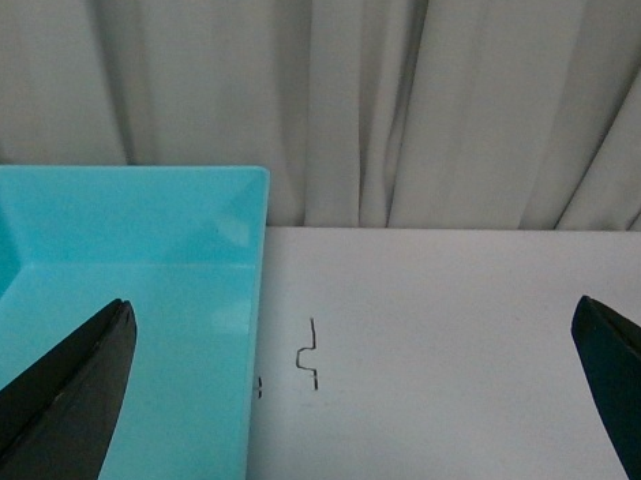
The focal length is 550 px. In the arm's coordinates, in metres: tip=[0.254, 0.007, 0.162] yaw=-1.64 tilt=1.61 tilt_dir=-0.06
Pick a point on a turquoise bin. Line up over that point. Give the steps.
Turquoise bin: at (25, 304)
Going straight down, the gripper lands: below the picture
Error right in the picture ~ -0.236 m
Error up in the picture ~ 0.283 m
Picture right, in the arm's axes = (cos(yaw), sin(yaw)) = (cos(-1.64), sin(-1.64)) = (-0.069, -0.998)
Picture up, in the arm's axes = (-sin(yaw), cos(yaw)) = (0.998, -0.069)
Move = error right * picture right + error up * picture up = -0.236 * (-0.069, -0.998) + 0.283 * (0.998, -0.069) = (0.299, 0.216) m
Goal = tip + move = (0.254, 0.007) + (0.299, 0.216) = (0.553, 0.223) m
Distance to move = sqrt(0.299**2 + 0.216**2) = 0.369 m
Lined up to begin with (within 0.02 m)? 0.369 >= 0.02, so no
